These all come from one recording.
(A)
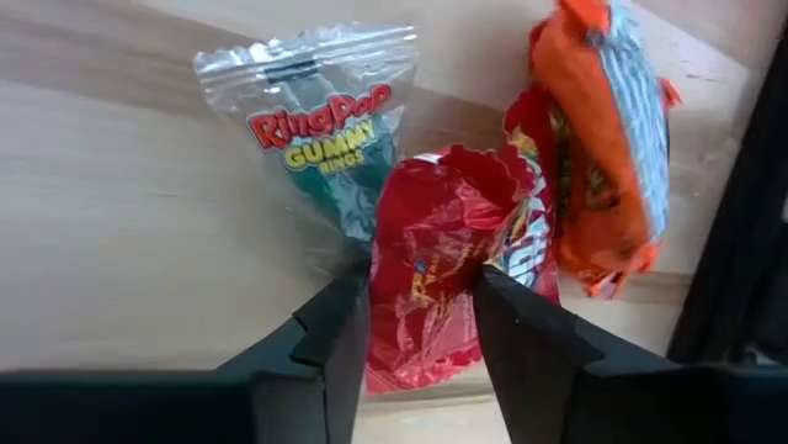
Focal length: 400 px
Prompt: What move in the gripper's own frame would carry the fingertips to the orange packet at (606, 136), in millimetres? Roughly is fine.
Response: right: 43mm, up: 40mm and forward: 4mm

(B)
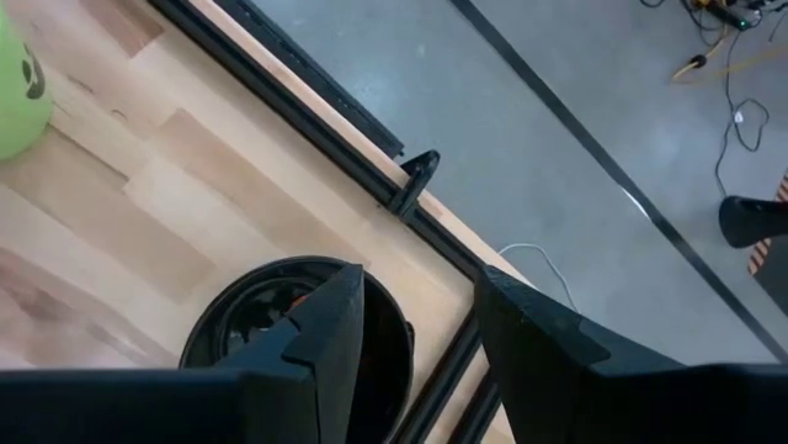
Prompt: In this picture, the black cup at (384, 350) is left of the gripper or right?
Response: left

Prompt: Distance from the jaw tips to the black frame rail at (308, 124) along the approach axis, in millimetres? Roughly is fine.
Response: about 285mm

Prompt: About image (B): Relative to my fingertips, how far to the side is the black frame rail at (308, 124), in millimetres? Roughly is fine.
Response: left: 89mm

